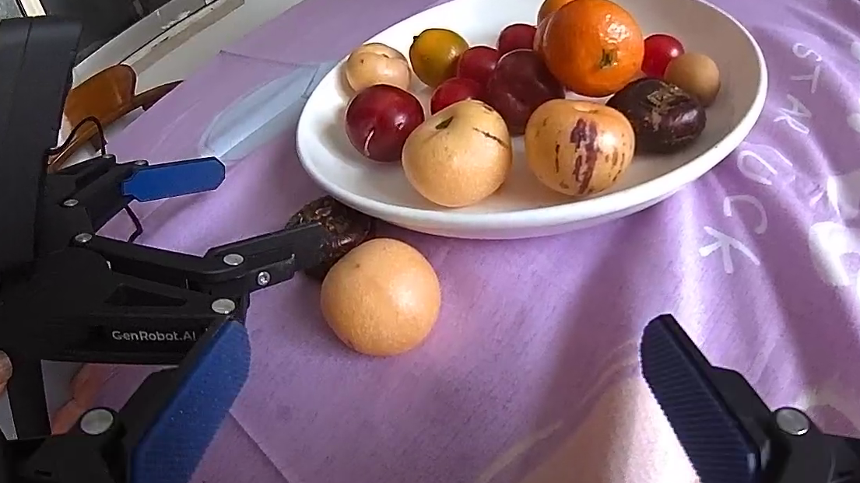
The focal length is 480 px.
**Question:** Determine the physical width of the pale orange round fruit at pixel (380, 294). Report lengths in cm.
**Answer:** ~4.4 centimeters

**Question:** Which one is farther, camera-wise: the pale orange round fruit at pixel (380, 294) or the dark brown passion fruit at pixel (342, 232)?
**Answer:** the dark brown passion fruit

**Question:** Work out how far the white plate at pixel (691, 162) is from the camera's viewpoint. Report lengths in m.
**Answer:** ~0.152 meters

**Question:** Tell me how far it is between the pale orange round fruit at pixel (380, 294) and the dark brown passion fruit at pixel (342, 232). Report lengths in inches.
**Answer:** ~2.0 inches

